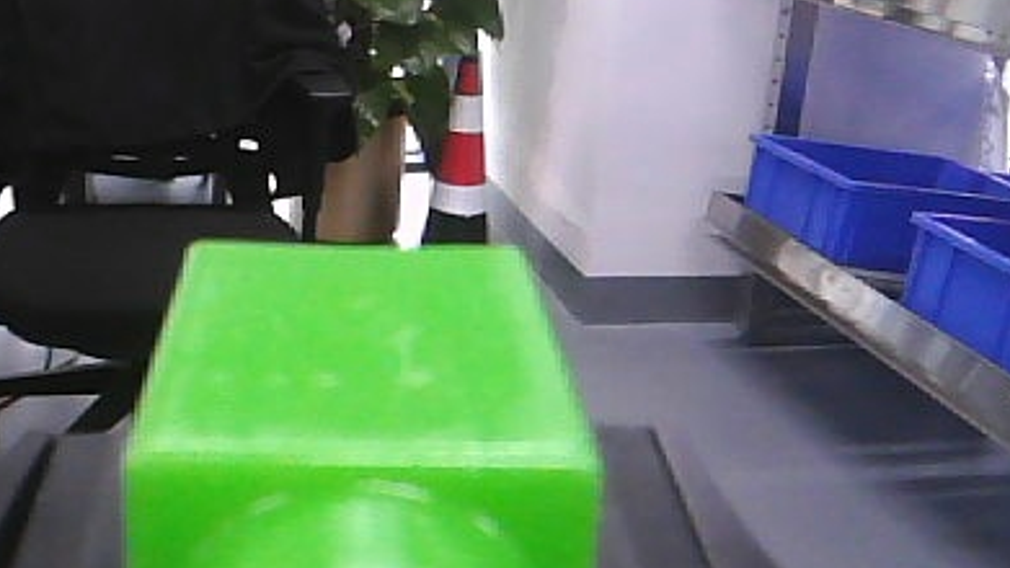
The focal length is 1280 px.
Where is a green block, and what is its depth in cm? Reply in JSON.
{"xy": [360, 414], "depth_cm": 8.6}
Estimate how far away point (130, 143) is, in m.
2.158
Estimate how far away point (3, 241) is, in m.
2.018
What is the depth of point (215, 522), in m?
0.082
